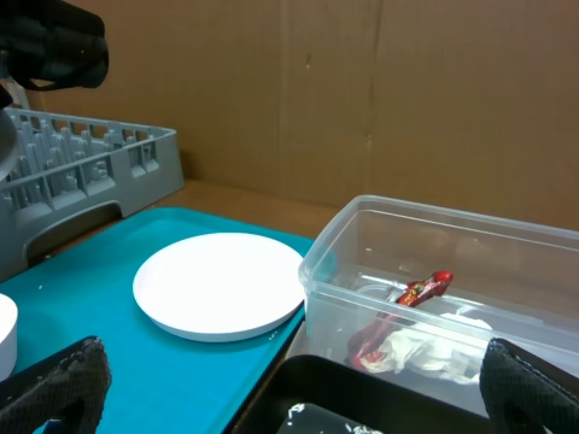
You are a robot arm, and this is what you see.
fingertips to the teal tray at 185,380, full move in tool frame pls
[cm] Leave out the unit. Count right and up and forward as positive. -8.9, -18.2, 16.0
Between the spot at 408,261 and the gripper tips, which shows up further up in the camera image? the spot at 408,261
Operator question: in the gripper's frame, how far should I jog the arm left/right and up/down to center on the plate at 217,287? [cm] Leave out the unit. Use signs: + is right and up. -8.4, -17.5
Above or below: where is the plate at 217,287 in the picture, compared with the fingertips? above
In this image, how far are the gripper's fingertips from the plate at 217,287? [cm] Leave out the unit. 34.1
